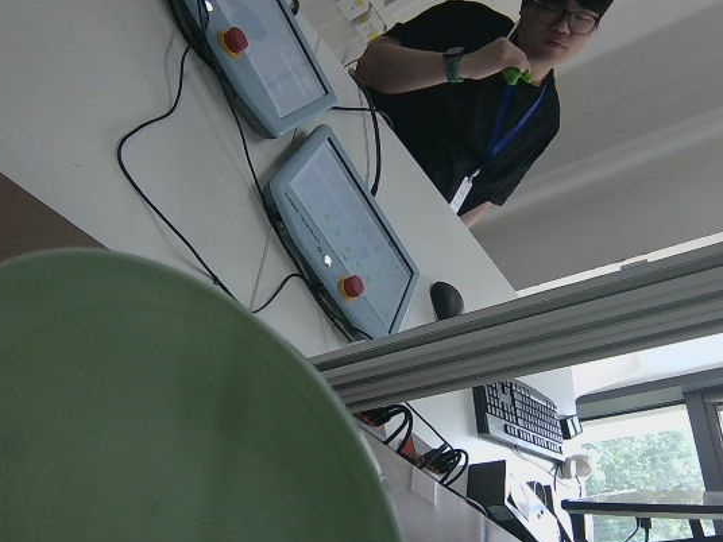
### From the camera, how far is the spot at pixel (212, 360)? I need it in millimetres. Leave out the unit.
208

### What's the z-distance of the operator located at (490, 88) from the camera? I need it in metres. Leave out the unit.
1.486

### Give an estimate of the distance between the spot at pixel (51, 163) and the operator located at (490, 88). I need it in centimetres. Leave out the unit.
113.6

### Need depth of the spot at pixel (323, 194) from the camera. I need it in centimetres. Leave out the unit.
88.5

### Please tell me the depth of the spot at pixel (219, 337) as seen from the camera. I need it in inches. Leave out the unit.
8.2

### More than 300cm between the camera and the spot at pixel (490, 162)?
no

